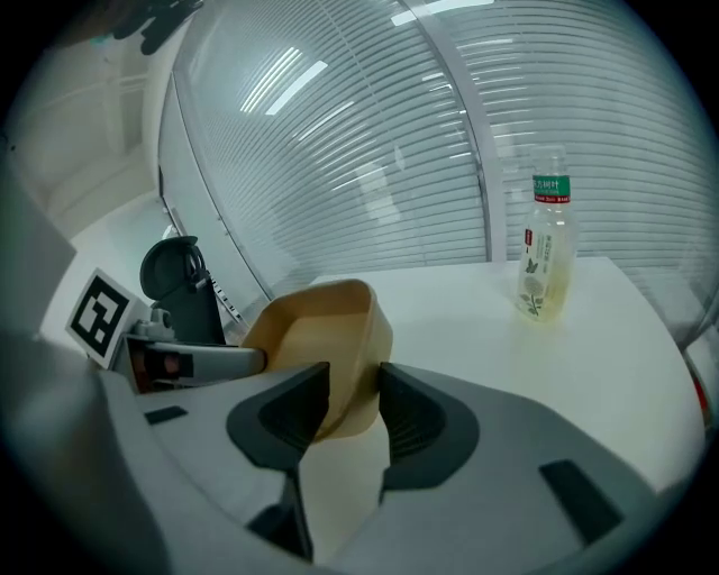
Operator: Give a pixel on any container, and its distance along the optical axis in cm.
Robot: column 320, row 338, 16.0 cm
